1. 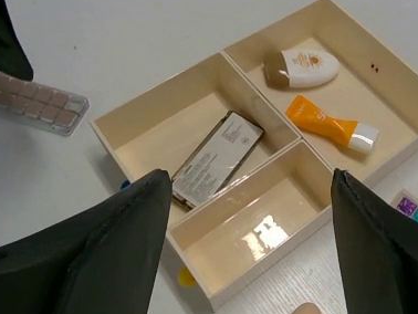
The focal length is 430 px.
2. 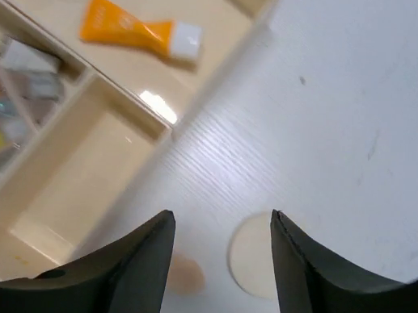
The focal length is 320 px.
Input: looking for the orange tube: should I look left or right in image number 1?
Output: Right.
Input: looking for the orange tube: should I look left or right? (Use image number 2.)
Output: Left.
